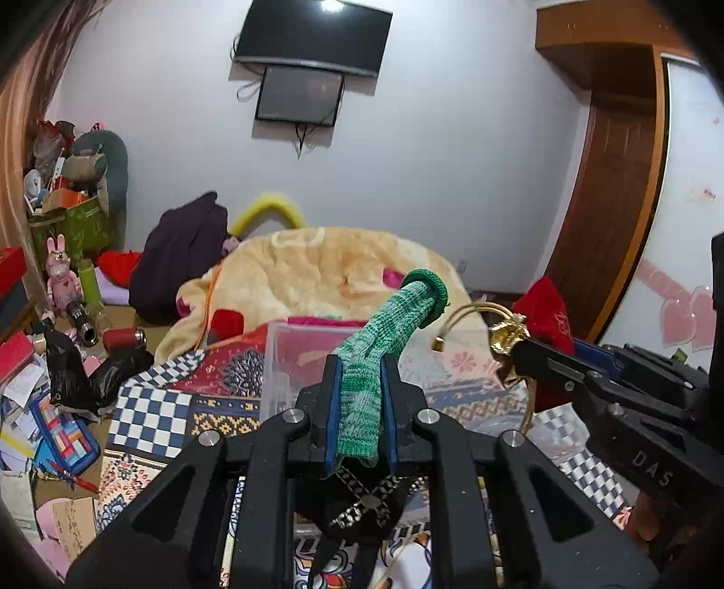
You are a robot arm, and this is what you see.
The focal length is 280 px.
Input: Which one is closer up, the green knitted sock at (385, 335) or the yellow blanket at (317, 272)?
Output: green knitted sock
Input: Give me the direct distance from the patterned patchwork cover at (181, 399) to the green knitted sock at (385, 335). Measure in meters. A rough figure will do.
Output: 0.21
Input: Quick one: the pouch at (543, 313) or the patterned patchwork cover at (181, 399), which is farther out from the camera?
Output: patterned patchwork cover
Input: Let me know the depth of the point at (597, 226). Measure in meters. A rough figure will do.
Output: 1.46
